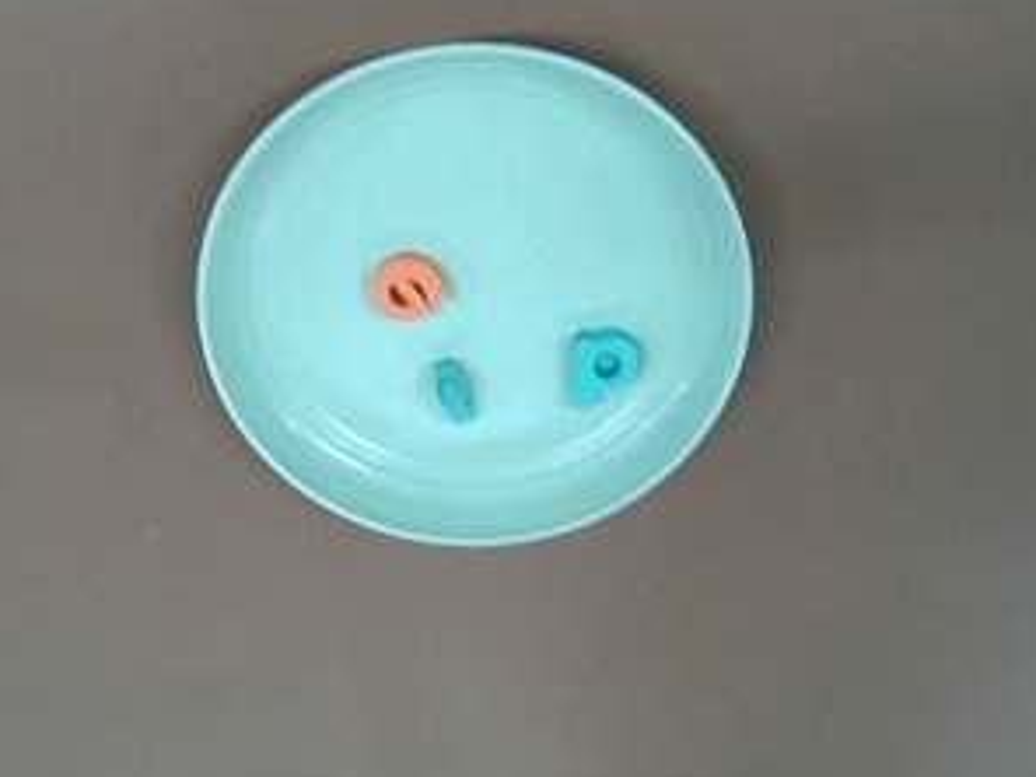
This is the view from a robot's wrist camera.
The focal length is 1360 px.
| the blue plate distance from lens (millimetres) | 529 |
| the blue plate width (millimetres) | 198 |
